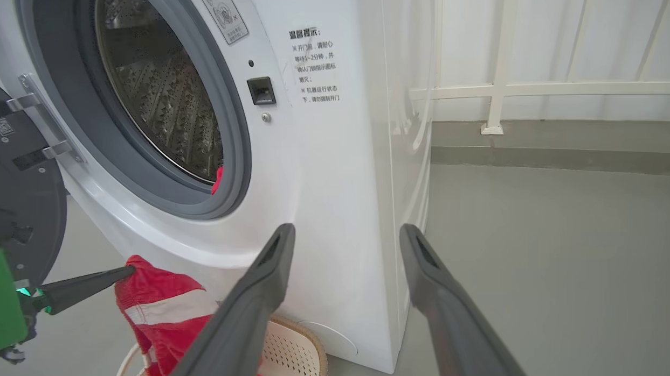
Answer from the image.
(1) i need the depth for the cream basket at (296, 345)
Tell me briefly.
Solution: Estimated at 15.2 inches.
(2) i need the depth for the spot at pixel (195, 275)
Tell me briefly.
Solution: Estimated at 17.8 inches.
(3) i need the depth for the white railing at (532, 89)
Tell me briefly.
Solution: Estimated at 31.9 inches.
